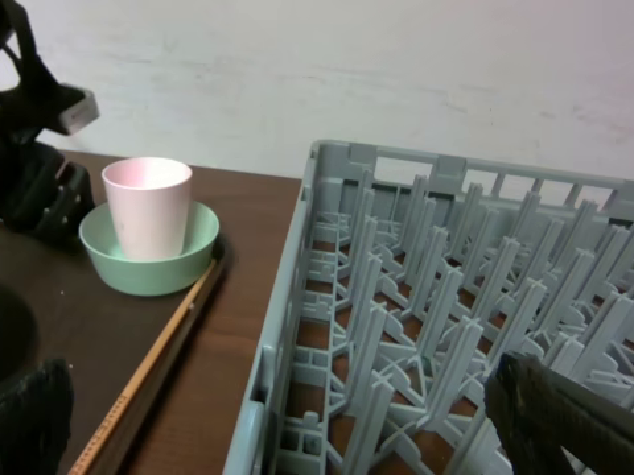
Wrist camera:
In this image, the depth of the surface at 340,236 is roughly 46.9 cm.
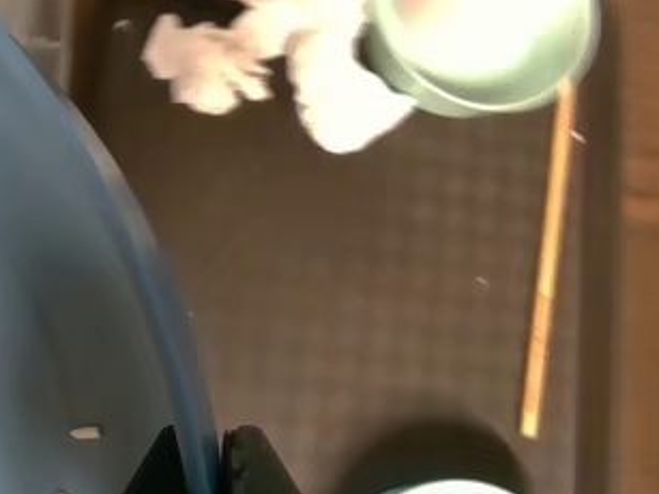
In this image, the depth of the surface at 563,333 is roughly 39.5 cm.
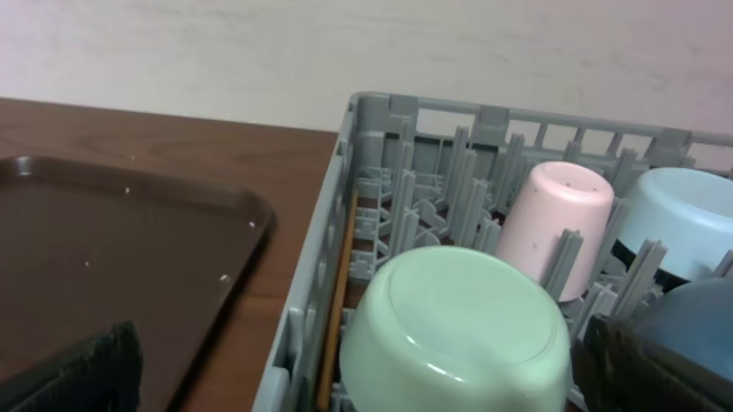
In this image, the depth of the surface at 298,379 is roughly 19.6 cm.
